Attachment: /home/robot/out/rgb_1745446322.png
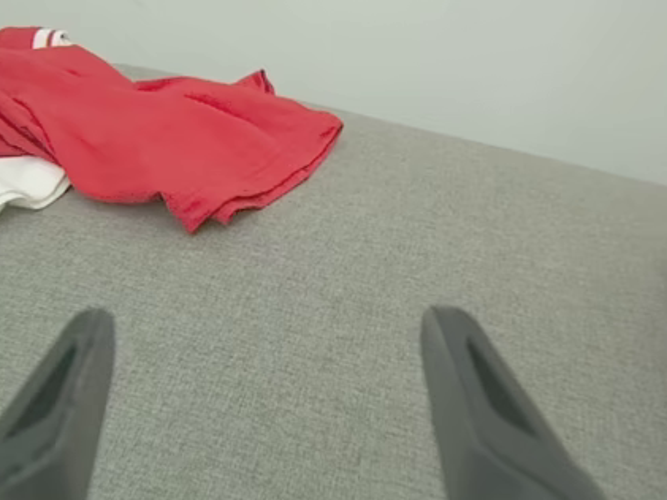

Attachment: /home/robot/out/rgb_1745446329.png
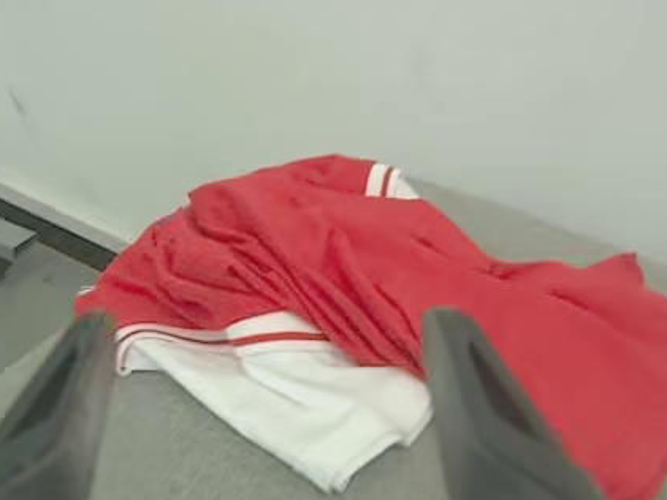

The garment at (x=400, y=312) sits 342 mm from the camera.
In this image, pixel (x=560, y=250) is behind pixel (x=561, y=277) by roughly 101 mm.
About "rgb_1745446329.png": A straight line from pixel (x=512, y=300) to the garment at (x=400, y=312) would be 62 mm long.
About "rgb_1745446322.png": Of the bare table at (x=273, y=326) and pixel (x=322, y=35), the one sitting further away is pixel (x=322, y=35).
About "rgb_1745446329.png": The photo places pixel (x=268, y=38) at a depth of 719 mm.
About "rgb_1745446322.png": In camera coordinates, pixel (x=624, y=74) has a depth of 670 mm.
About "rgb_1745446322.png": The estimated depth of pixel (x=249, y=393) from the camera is 274 mm.
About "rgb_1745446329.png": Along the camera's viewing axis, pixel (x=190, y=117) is 788 mm out.
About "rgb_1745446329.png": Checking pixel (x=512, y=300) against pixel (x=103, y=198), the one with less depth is pixel (x=512, y=300).
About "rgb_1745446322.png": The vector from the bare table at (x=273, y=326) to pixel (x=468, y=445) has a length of 222 mm.
